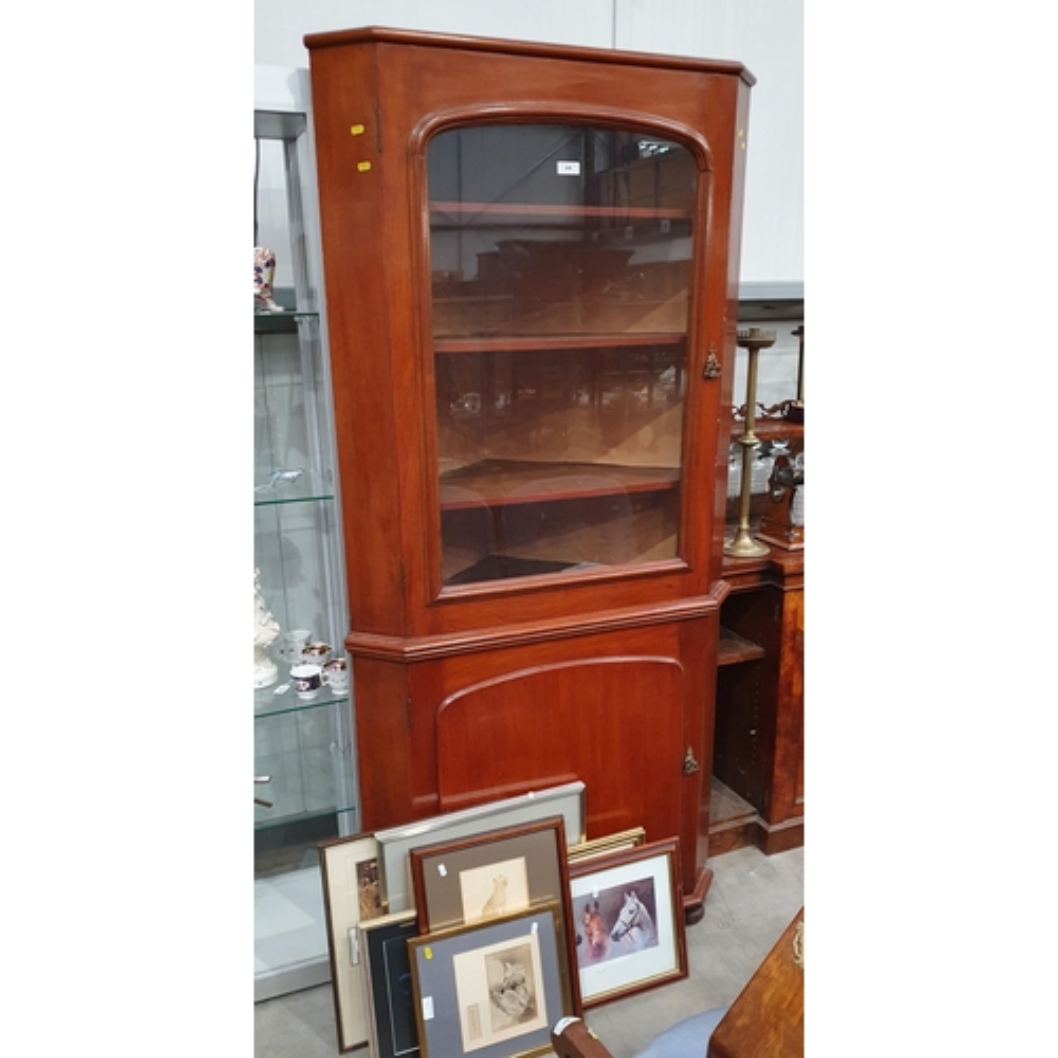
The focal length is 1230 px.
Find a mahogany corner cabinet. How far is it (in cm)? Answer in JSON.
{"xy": [534, 415], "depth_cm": 257.7}
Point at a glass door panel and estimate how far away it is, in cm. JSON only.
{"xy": [559, 345], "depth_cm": 253.3}
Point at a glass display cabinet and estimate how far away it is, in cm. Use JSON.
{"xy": [293, 557], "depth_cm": 288.4}
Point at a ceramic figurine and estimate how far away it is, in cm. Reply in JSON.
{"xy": [263, 640], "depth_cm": 265.3}
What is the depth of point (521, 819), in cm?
256.9
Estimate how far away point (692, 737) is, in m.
2.735
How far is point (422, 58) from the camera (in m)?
2.166
